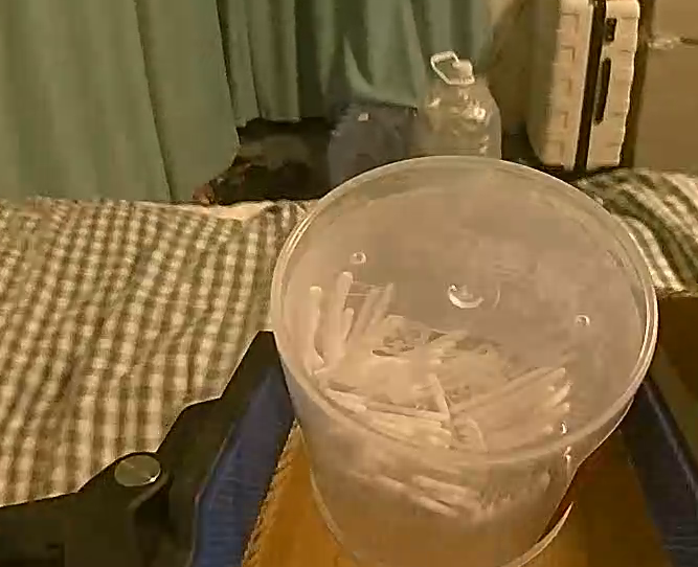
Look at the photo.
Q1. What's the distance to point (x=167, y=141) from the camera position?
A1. Roughly 1.67 meters.

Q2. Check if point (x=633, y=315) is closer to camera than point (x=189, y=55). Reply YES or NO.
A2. YES

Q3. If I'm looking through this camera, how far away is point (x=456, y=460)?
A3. Estimated at 0.09 meters.

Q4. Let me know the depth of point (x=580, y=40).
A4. It's about 1.70 meters away.

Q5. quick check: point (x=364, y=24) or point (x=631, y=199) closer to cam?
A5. I'd say point (x=631, y=199).

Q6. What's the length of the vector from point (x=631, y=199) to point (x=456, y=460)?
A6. About 0.61 meters apart.

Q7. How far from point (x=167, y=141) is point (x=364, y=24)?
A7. Close to 0.82 meters.

